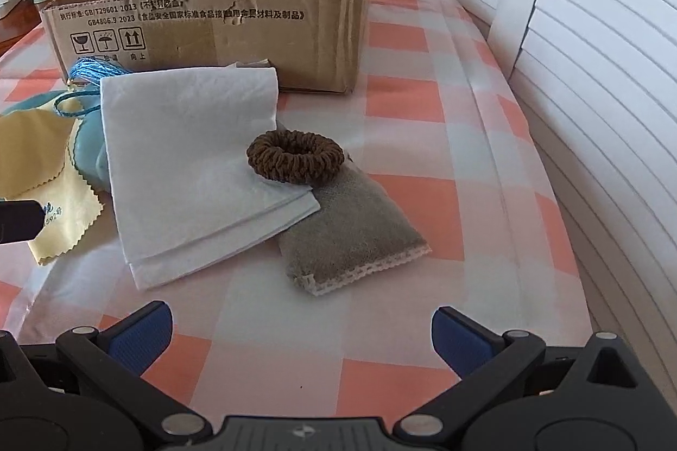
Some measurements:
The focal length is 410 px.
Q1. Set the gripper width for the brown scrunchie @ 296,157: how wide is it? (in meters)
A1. Looks like 0.049 m.

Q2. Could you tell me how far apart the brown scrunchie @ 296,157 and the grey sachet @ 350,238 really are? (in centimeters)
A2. The distance is about 4.6 cm.

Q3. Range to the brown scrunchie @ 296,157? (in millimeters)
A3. That's 189 mm.

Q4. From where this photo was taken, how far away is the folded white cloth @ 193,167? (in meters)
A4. Maybe 0.204 m.

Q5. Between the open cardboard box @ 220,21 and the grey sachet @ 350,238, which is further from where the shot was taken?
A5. The open cardboard box, I'd say.

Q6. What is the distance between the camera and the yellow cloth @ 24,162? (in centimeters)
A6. Somewhere near 20.4 cm.

